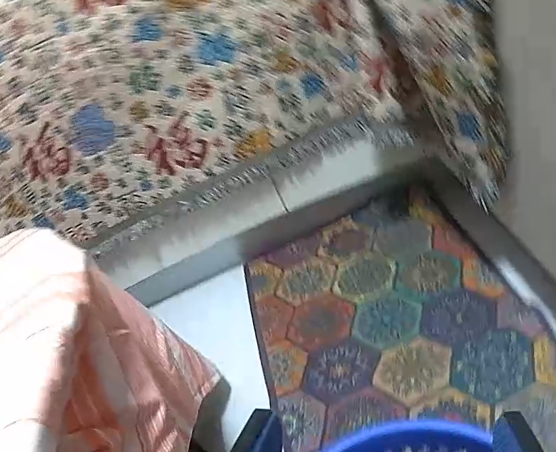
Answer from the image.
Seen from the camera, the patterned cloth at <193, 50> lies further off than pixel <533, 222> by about 18.2 centimeters.
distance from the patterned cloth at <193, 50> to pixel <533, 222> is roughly 59.8 centimeters
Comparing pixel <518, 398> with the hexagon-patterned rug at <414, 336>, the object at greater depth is the hexagon-patterned rug at <414, 336>.
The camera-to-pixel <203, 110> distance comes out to 75.7 centimeters.
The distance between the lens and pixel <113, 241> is 86.4 centimeters.
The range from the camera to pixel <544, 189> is 46.0 centimeters.
